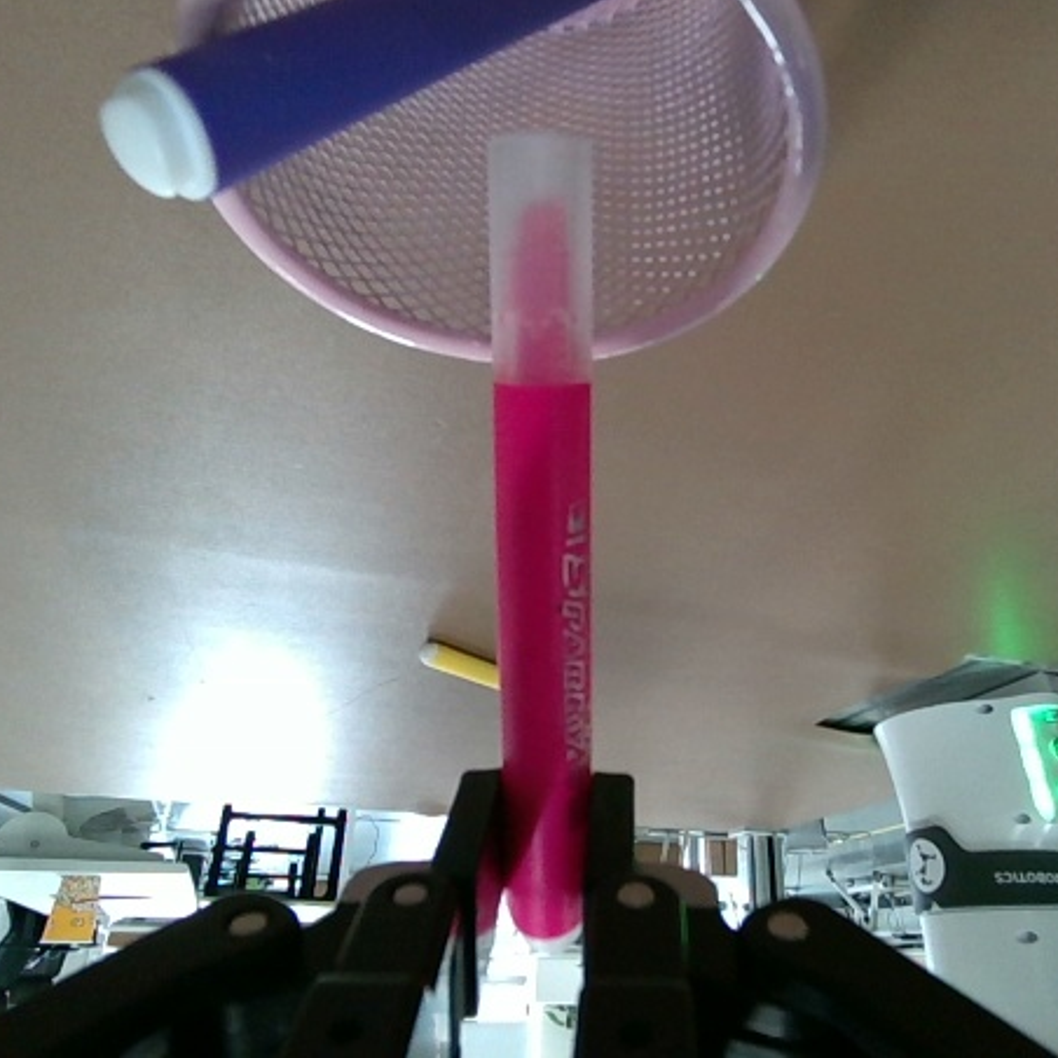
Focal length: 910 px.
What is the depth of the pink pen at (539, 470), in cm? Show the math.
Physical span ≈ 12.2 cm
Edges: (532, 939), (545, 134)
Span in pixels = √((545 − 532)² + (939 − 134)²) = 805 px
Depth = focal length × physical span ÷ span in pixels = 910 × 12.2 ÷ 805 = 13.8 cm
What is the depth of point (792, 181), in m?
0.13
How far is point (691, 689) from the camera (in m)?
0.68
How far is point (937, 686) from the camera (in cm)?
66.8
